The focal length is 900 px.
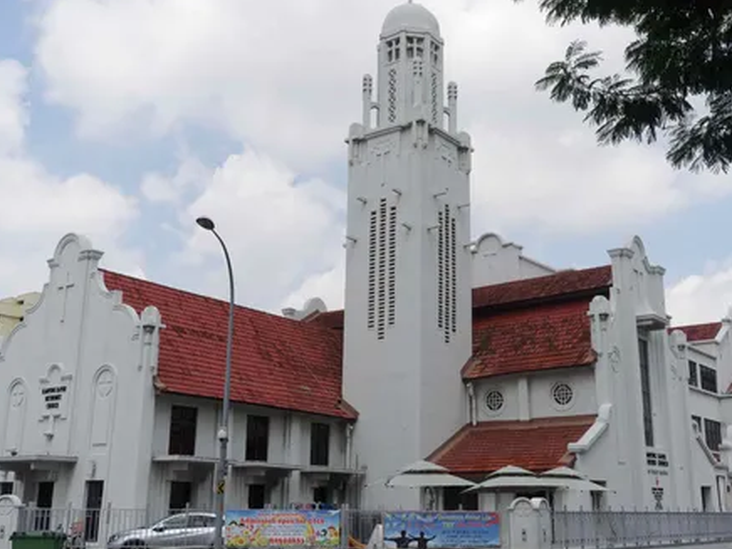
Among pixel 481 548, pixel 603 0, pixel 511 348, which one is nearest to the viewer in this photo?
pixel 603 0

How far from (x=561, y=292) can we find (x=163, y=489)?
17059 mm

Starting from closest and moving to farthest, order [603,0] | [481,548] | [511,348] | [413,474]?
[603,0], [481,548], [413,474], [511,348]

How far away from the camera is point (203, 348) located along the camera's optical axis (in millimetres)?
31785

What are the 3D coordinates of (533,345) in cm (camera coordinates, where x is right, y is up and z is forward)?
(642, -271, 3458)

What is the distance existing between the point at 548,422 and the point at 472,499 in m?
3.97

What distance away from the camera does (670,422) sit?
36.4 metres

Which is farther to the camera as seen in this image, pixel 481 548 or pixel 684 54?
pixel 481 548

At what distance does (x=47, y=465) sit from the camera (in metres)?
30.4

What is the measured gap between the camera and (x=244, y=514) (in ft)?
79.2

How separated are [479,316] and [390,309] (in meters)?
5.09

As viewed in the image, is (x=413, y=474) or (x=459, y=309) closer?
(x=413, y=474)

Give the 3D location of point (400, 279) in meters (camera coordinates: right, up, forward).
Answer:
(1.35, -0.20, 35.42)

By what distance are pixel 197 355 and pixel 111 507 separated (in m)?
6.05

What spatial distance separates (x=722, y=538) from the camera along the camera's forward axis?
33614mm

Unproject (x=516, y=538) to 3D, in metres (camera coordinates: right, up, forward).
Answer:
(3.64, -6.38, 21.80)

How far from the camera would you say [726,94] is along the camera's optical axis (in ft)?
31.9

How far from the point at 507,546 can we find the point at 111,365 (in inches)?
581

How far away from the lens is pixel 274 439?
32679 mm

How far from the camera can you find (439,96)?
1513 inches

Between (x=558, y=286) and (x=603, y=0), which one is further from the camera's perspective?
(x=558, y=286)

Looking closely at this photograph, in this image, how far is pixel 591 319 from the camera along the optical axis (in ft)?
107

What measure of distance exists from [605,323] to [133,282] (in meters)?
17.0
